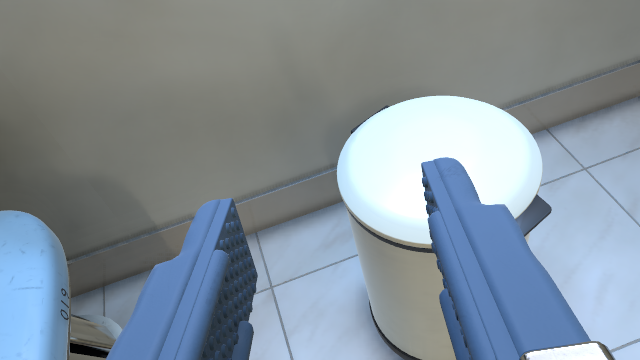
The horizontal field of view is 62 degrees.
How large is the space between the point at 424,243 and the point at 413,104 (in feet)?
0.696

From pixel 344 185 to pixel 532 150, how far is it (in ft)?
0.748

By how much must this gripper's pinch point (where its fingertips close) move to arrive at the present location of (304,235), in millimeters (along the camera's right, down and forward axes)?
(-36, 101, 922)

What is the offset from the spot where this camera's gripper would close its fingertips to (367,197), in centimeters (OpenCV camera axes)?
(5.2, 0.9, 47.0)

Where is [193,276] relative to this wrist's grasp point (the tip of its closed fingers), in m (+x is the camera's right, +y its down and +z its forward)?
(-0.032, 0.009, -0.036)

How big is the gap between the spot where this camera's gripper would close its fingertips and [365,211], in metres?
0.471

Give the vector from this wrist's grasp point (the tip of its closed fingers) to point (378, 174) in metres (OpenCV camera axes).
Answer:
(0.066, -0.019, 0.481)

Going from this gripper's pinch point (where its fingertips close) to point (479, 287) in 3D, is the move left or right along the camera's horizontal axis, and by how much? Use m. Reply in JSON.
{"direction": "right", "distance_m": 0.024}

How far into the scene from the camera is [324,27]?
0.828 meters

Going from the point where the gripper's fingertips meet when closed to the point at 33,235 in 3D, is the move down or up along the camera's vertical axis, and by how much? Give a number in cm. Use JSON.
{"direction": "down", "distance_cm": 5.0}

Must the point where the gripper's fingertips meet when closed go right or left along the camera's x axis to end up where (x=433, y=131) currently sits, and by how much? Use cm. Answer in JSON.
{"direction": "right", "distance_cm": 13.6}

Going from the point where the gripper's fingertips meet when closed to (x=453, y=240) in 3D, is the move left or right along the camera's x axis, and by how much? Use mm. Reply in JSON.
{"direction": "right", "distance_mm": 23}

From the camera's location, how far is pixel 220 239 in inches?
5.18

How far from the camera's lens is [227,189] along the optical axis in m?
1.008

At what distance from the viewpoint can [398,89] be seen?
0.957 m

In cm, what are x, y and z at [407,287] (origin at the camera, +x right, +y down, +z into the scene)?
(11.2, 13.8, 67.7)

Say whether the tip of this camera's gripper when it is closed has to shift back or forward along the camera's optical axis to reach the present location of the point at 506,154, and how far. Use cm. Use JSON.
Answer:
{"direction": "forward", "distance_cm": 46.5}

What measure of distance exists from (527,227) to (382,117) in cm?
23.6

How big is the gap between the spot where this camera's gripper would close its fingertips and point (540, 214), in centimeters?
49.2

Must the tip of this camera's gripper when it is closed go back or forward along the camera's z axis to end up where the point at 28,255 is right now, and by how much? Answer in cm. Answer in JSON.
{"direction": "forward", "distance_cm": 41.5}
